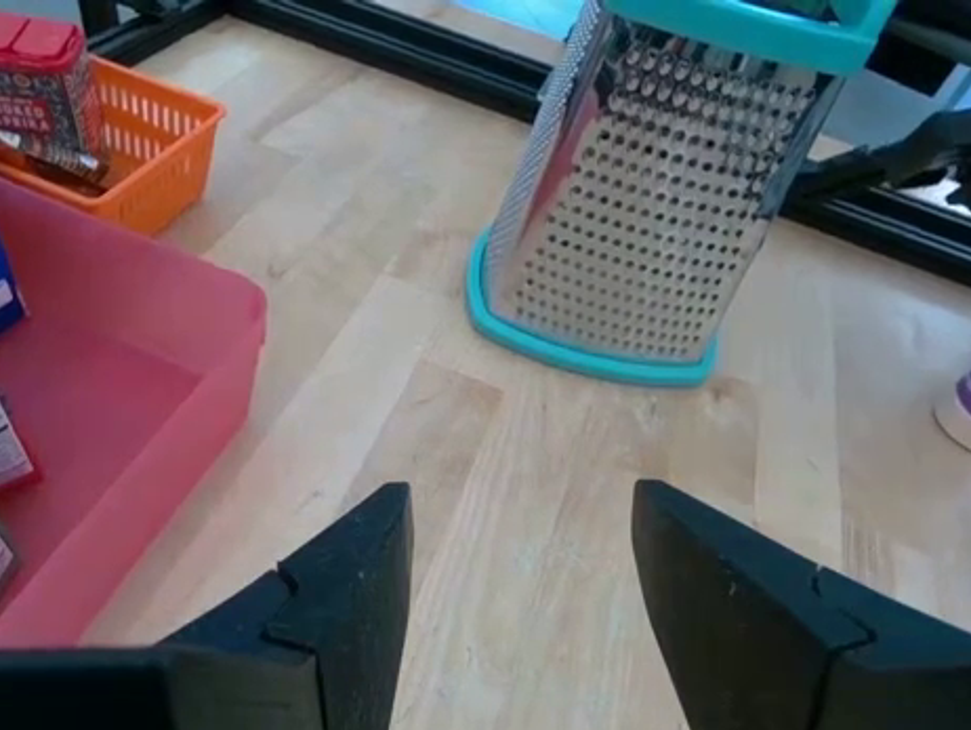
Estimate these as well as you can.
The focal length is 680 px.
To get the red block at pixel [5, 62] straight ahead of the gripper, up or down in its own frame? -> Up.
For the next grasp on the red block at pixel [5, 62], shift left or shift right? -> Left.
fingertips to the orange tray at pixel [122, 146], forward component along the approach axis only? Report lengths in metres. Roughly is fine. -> 0.33 m.
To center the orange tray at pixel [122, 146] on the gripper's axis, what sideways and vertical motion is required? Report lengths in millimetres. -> Left 212 mm, then up 52 mm.
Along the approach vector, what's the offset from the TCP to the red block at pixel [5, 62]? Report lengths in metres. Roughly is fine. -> 0.26 m.
